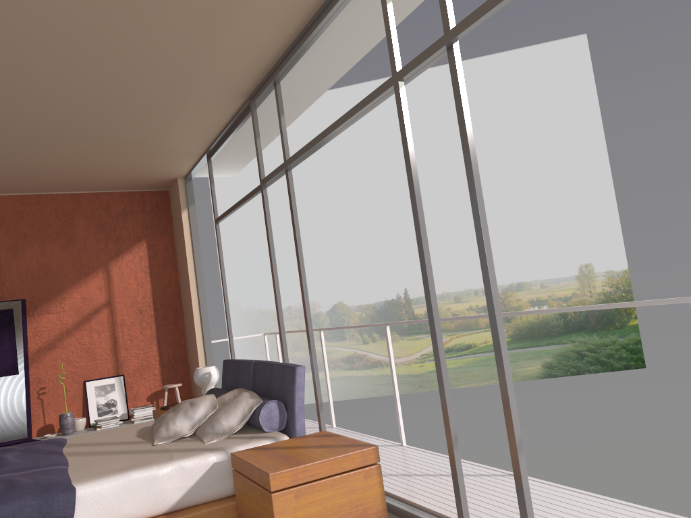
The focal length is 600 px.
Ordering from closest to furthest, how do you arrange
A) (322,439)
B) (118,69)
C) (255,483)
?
(255,483) → (322,439) → (118,69)

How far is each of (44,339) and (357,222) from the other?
17855 mm

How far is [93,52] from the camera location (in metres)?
3.98

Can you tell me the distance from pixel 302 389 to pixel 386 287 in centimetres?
2039

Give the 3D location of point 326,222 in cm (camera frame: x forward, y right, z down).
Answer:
(2462, -76, -149)

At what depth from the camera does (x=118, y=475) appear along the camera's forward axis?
9.99 ft

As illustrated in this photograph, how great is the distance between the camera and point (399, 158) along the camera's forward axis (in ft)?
79.0

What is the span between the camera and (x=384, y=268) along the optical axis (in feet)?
78.7

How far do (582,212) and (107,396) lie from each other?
1949 cm

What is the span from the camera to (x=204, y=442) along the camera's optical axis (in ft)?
11.6

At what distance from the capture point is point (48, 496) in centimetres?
286

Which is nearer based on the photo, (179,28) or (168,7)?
(168,7)

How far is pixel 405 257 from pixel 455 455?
21.0 meters

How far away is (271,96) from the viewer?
5.22m

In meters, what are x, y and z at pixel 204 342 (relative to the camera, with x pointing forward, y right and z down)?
(7.34, -1.72, 1.02)

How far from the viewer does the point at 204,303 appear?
7.40 m

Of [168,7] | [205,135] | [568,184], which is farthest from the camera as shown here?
[568,184]

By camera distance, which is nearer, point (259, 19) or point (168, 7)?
point (168, 7)

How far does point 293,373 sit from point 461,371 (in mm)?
20368

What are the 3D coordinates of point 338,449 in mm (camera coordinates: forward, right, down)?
(2929, -35, 933)

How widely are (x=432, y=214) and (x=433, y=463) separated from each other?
19879 mm

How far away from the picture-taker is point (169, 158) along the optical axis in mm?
6635
